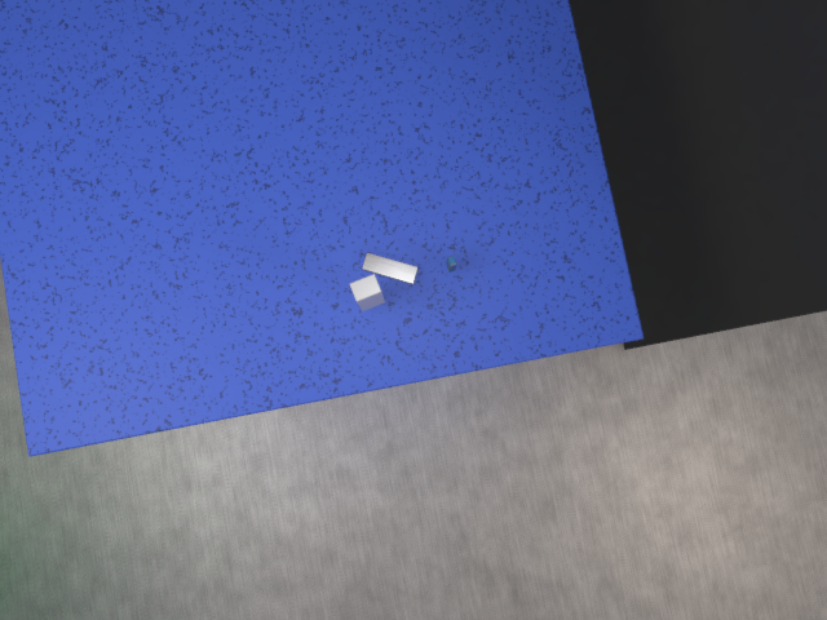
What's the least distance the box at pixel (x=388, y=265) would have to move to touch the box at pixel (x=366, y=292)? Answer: 1.5 centimetres
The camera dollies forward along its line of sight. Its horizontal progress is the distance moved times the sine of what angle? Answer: 6°
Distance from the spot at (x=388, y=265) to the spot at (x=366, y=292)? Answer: 12.3 centimetres
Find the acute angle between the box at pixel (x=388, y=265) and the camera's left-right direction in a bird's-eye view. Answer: 16°
